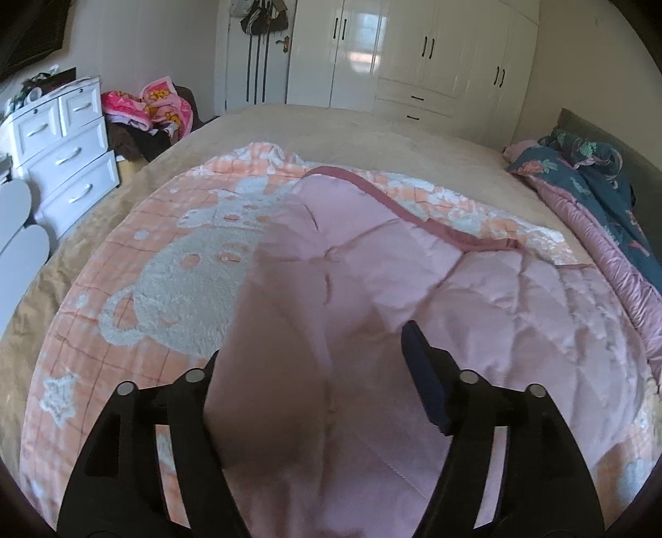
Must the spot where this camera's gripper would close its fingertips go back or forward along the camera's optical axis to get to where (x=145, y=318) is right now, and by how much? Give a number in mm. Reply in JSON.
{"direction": "forward", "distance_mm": 82}

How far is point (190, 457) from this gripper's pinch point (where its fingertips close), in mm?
96

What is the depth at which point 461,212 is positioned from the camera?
0.468 metres

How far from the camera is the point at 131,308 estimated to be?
215mm

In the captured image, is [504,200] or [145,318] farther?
[504,200]

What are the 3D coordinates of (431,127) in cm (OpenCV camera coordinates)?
(98.3, -133.4, 210.0)

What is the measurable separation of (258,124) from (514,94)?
2647 millimetres

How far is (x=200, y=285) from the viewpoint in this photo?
258 mm

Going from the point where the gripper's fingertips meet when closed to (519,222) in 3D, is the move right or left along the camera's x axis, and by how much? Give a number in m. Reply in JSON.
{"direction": "right", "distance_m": 0.493}

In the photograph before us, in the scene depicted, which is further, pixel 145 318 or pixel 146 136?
pixel 146 136

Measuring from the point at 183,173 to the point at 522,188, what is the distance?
1201 millimetres

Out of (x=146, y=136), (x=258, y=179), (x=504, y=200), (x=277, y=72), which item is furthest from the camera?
(x=277, y=72)

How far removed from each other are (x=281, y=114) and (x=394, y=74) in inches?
61.07

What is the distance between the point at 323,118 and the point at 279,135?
1.287 ft

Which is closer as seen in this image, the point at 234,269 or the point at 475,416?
the point at 475,416

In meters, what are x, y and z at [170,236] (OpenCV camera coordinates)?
(-0.224, -0.038, 0.303)

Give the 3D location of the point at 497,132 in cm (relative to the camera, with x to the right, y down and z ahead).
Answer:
(176.2, -139.2, 201.0)

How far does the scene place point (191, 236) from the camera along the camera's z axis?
1.017ft

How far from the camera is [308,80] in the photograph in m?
1.875

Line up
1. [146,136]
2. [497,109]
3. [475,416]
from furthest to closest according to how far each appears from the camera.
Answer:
[497,109]
[146,136]
[475,416]

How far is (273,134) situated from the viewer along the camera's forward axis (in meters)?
0.717

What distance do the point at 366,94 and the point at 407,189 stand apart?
203.4 cm

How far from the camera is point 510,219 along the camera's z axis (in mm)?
519

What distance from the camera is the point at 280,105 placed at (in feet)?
3.796

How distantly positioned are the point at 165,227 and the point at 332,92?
223.9 centimetres

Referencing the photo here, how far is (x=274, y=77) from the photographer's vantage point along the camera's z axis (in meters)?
2.205

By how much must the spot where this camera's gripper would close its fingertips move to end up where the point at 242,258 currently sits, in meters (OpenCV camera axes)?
(-0.108, -0.042, 0.169)
